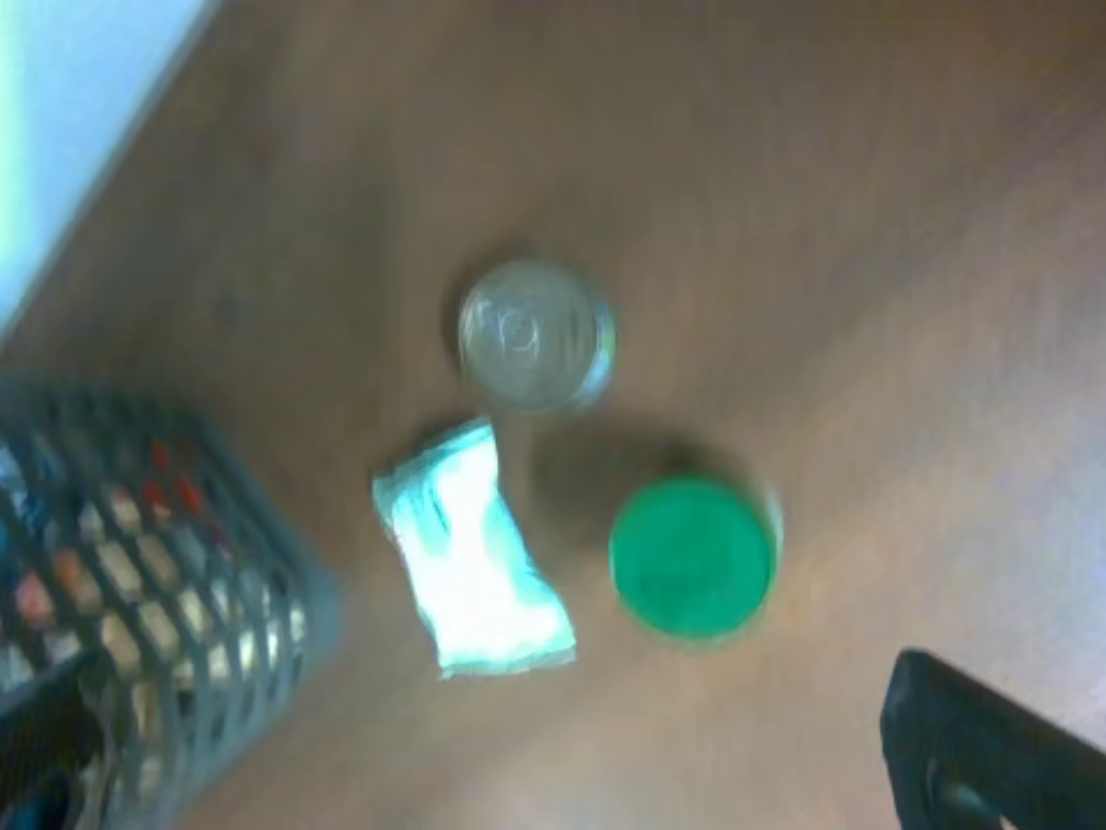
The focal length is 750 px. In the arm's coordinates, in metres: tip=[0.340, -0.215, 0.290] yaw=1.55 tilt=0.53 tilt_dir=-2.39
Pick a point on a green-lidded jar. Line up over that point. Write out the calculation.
Green-lidded jar: pixel (697, 538)
Spot straight below the gripper: (741, 453)
Offset right in the picture ~ -0.008 m
Offset up in the picture ~ -0.026 m
Picture right, in the arm's axes = (cos(yaw), sin(yaw)) = (cos(1.55), sin(1.55)) = (0.021, 1.000)
Picture up, in the arm's axes = (-sin(yaw), cos(yaw)) = (-1.000, 0.021)
Move = offset right * picture right + offset up * picture up = -0.008 * (0.021, 1.000) + (-0.026) * (-1.000, 0.021) = (0.026, -0.009) m
Goal = tip + move = (0.340, -0.215) + (0.026, -0.009) = (0.366, -0.224) m
Distance to move = sqrt(0.026**2 + (-0.009)**2) = 0.028 m
Lined up before moving (within 0.02 m)? 0.028 >= 0.02, so no
